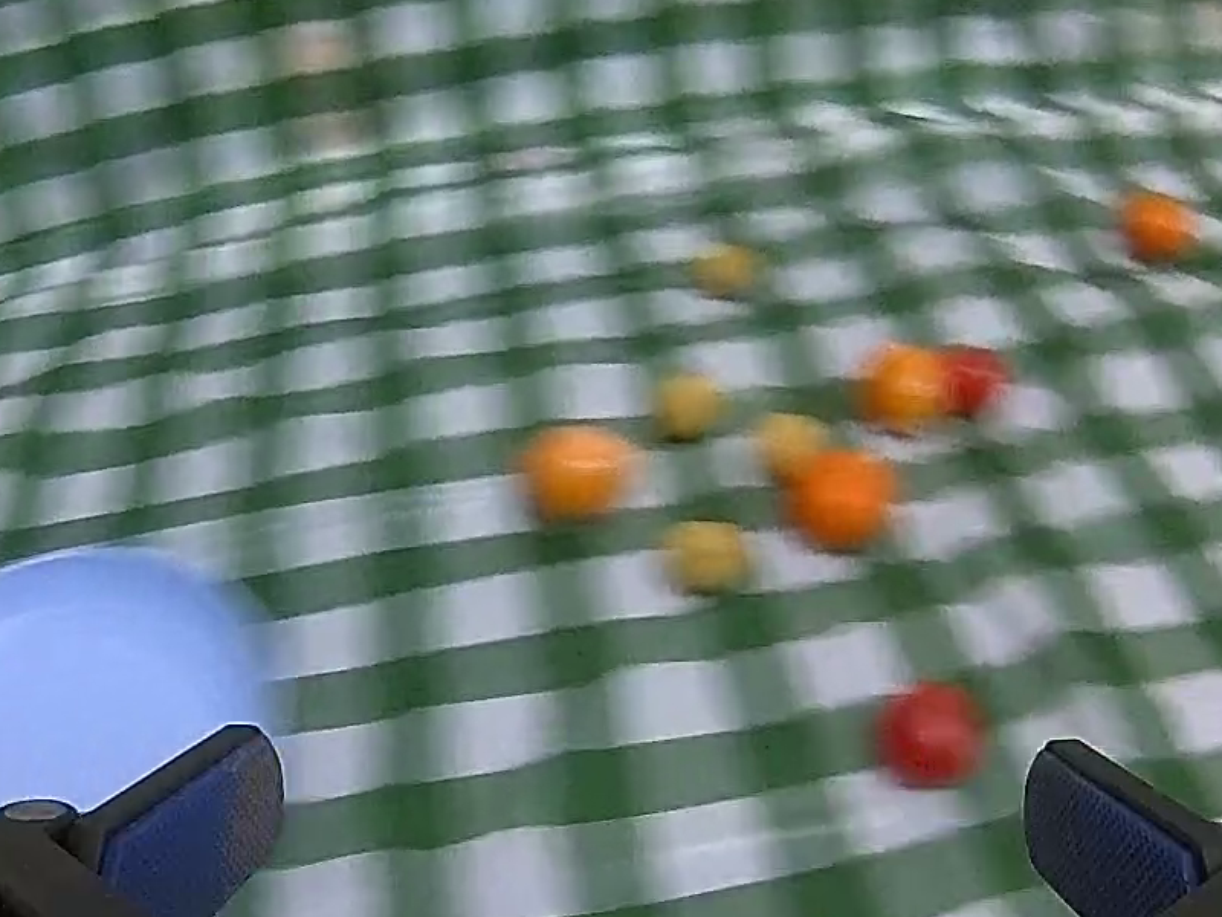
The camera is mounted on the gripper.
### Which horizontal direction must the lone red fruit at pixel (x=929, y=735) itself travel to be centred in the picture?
left

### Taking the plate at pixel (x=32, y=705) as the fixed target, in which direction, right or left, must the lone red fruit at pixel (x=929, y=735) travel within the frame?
left

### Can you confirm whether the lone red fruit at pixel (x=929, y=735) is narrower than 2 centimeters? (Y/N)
N.

